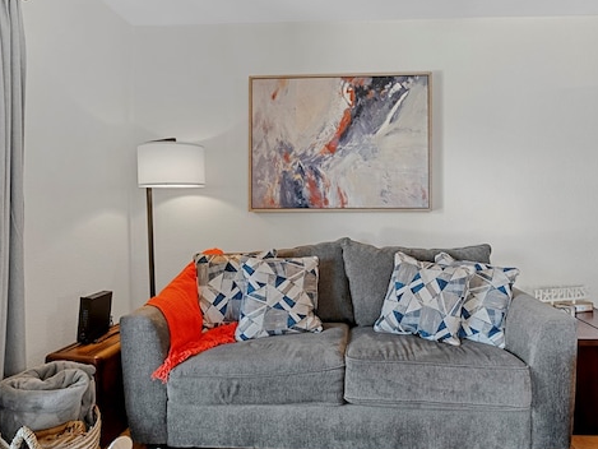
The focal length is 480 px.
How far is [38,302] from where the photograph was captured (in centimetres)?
244

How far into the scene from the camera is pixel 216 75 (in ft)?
10.8

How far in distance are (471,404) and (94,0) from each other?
297 cm

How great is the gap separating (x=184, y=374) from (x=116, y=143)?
1.67 m

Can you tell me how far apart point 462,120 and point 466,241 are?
31.3 inches

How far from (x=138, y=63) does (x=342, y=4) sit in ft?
4.74

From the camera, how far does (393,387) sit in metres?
2.08

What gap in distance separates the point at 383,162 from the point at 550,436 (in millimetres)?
1799

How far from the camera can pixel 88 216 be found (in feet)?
9.40

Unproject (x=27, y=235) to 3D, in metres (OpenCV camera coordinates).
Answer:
(-1.25, 0.05, 2.36)

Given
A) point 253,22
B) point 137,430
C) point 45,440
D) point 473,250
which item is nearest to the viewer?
point 45,440

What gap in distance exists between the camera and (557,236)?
302 cm

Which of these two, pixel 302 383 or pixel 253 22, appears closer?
pixel 302 383

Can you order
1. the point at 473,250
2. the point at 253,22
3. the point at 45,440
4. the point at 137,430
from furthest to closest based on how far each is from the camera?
1. the point at 253,22
2. the point at 473,250
3. the point at 137,430
4. the point at 45,440

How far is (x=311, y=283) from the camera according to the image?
8.60 ft

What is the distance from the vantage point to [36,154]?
243 centimetres

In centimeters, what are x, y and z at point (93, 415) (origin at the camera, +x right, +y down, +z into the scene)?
(-82, 77, 205)

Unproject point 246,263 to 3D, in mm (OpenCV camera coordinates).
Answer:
(-272, 205, 2604)

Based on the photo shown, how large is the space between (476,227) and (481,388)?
132 cm

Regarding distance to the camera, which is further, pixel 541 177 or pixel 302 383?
pixel 541 177

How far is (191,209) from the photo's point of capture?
335 cm

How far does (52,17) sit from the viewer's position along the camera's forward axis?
2.55m

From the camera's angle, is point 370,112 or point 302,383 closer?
point 302,383
